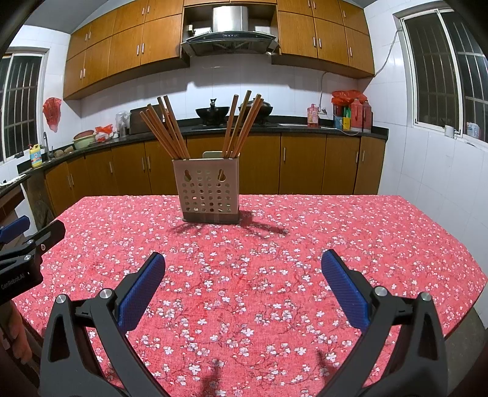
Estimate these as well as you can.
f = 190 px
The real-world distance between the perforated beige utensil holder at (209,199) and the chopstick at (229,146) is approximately 11.7 centimetres.
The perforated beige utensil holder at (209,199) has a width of 12.8 centimetres.
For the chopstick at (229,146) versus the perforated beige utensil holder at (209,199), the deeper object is the perforated beige utensil holder.
